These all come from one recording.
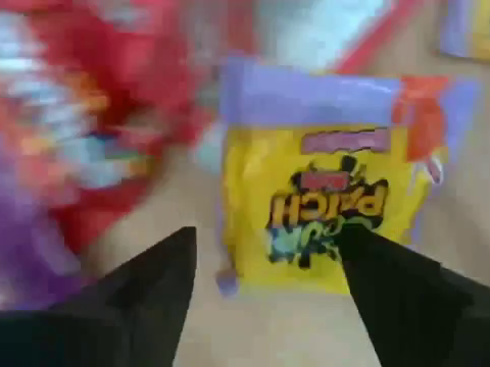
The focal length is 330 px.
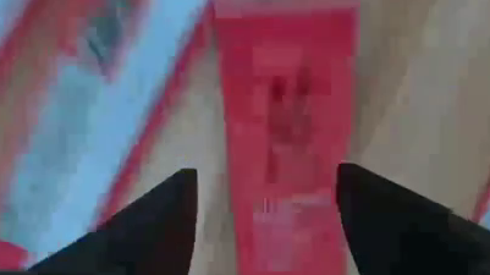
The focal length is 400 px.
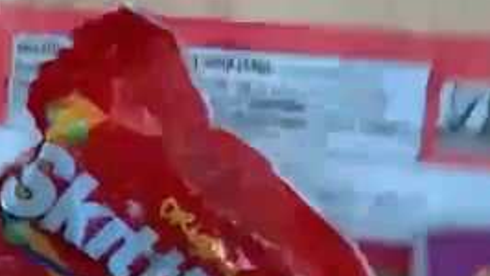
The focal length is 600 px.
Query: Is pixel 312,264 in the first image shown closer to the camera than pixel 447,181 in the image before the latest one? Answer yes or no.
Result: Yes
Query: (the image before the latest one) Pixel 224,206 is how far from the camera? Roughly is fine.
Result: 13cm
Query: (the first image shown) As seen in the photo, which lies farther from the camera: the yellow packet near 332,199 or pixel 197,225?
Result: Pixel 197,225
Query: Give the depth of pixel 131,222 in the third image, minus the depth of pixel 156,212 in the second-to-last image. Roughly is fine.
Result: 2cm
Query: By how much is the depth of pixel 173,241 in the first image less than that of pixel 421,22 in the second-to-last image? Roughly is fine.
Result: 3cm
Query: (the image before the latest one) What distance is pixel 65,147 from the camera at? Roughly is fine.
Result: 12cm
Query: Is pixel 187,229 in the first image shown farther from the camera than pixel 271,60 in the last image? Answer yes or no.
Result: No
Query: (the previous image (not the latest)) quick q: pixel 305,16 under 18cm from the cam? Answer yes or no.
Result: Yes
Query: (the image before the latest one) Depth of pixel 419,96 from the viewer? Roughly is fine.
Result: 12cm
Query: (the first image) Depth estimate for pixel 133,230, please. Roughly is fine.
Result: 12cm
